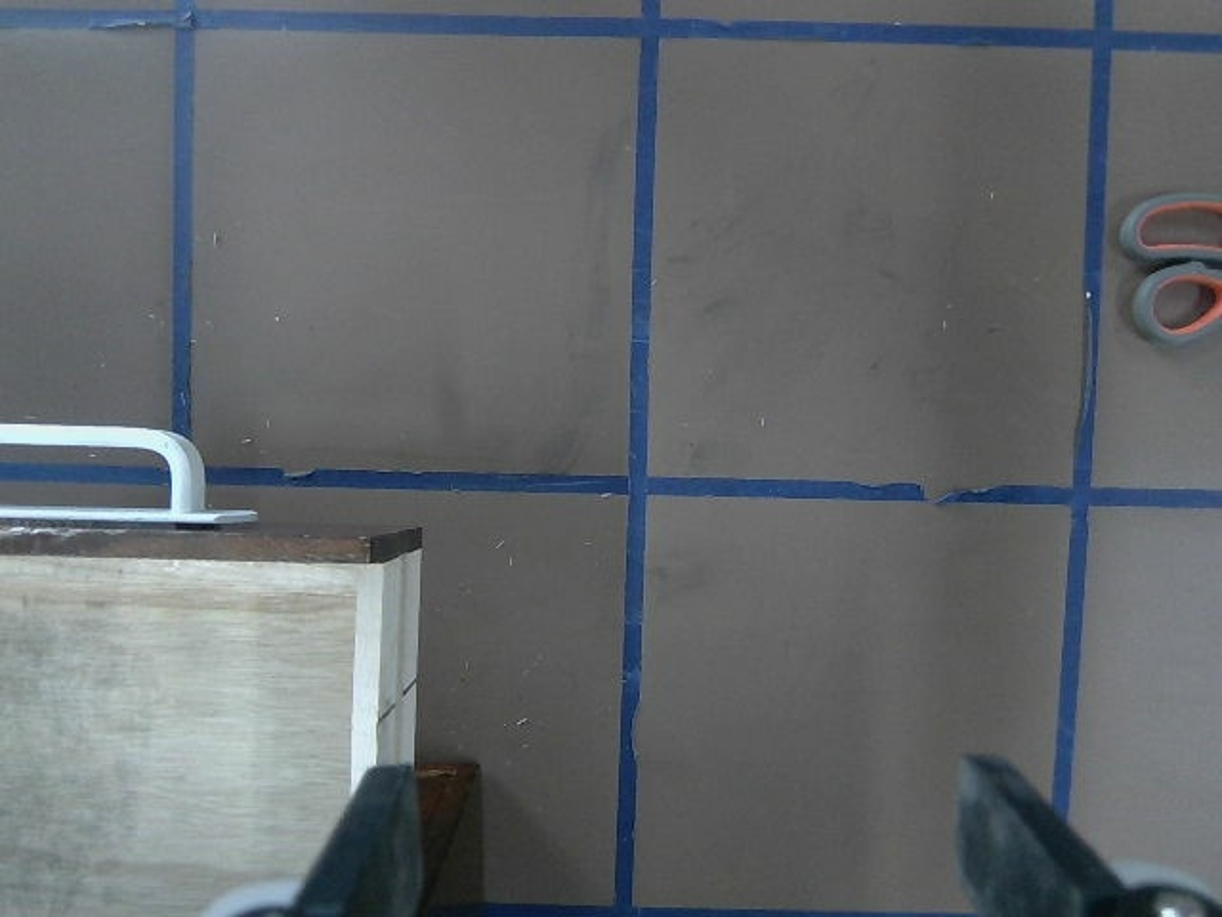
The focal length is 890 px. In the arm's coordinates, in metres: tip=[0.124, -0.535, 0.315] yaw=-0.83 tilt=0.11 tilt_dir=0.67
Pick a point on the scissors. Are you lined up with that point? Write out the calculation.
Scissors: pixel (1194, 258)
Going straight down, the gripper lands at: (639, 570)
Error right in the picture ≈ 0.293 m
Error up in the picture ≈ 0.157 m
Picture right, in the arm's axes = (cos(yaw), sin(yaw)) = (cos(-0.83), sin(-0.83)) = (0.675, -0.738)
Picture up, in the arm's axes = (-sin(yaw), cos(yaw)) = (0.738, 0.675)
Move = error right × picture right + error up × picture up = 0.293 × (0.675, -0.738) + 0.157 × (0.738, 0.675) = (0.314, -0.110) m
Goal = tip + move = (0.124, -0.535) + (0.314, -0.110) = (0.438, -0.645) m
Length of the move = √(0.314² + (-0.110)²) = 0.333 m
Lined up (within 0.02 m)? 0.333 ≥ 0.02, so no
